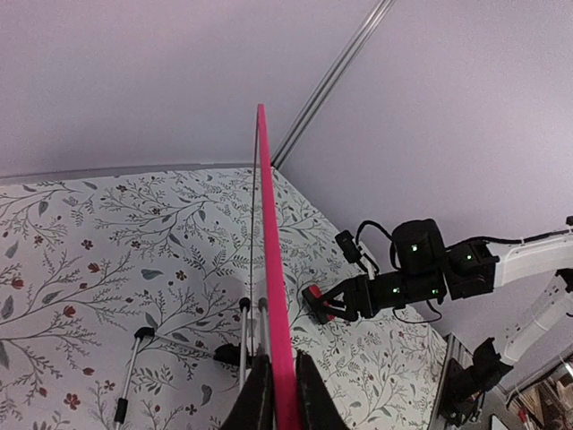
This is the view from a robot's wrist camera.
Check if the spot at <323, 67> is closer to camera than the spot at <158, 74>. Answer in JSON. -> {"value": false}
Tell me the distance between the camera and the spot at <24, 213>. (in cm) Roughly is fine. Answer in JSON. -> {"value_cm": 32}
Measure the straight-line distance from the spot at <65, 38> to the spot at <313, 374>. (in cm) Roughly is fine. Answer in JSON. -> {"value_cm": 46}
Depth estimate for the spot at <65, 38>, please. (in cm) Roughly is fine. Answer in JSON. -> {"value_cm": 29}
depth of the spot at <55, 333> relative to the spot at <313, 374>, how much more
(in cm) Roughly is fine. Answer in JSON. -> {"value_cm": 17}
